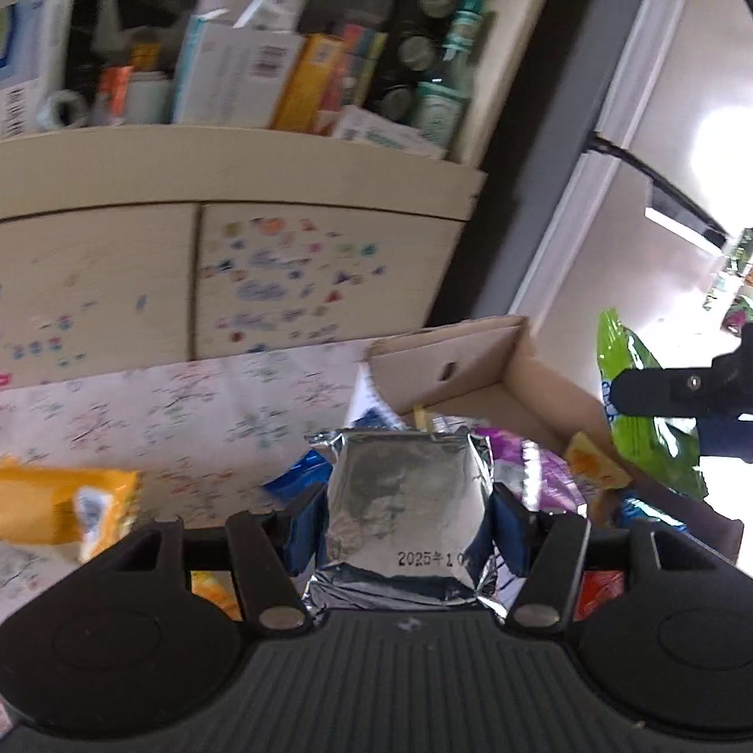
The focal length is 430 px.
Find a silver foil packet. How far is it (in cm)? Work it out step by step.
Position in the image: (409, 519)
Endpoints: (327, 520), (490, 520)
Size in pixels = 490 - 327 = 163 px
Physical size ≈ 4.9 cm
Depth = focal length × physical size / size in pixels = 430 × 4.9 / 163 = 12.9 cm
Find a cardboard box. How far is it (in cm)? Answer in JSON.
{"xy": [232, 72], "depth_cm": 21.8}
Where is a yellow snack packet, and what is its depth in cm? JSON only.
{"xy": [65, 513], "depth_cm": 16.8}
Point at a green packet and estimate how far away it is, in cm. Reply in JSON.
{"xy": [653, 445], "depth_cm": 15.1}
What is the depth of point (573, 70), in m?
0.355
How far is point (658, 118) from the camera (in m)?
0.314
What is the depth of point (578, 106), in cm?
36.7
